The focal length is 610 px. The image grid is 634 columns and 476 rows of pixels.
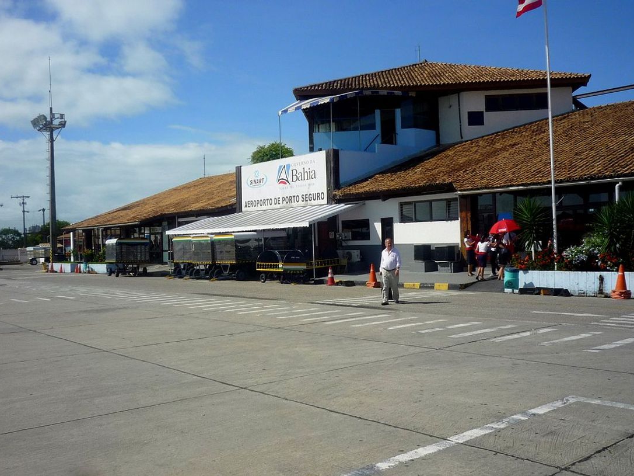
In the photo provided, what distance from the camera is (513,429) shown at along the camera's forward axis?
5397mm

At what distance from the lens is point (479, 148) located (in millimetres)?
29687

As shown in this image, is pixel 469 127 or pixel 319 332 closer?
pixel 319 332

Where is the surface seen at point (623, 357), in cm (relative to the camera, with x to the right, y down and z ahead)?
(420, 163, 838)

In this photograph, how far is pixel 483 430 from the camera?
540 centimetres

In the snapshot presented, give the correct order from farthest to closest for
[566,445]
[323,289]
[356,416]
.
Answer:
[323,289] > [356,416] > [566,445]

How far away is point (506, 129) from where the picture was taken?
3170cm

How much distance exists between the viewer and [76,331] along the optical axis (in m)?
12.8

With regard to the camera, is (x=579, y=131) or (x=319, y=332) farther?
(x=579, y=131)

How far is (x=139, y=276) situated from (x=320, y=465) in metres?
36.2

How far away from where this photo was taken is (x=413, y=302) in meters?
16.7

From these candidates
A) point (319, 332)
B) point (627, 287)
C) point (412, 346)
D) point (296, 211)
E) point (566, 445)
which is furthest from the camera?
point (296, 211)

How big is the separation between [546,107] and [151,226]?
32139mm

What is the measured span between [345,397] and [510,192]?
63.0 ft

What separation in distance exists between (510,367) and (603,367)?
1.14 meters

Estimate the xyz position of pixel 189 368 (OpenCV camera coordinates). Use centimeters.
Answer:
(-182, 186, 856)

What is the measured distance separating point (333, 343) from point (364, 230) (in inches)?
794

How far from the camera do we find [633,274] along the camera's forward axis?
1691 centimetres

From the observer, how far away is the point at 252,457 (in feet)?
16.3

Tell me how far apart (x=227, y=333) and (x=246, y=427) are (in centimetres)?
609

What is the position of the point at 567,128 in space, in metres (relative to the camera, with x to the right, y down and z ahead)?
(11.35, -4.98, 27.71)

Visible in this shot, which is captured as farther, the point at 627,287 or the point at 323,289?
the point at 323,289

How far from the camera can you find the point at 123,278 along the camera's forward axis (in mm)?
37350
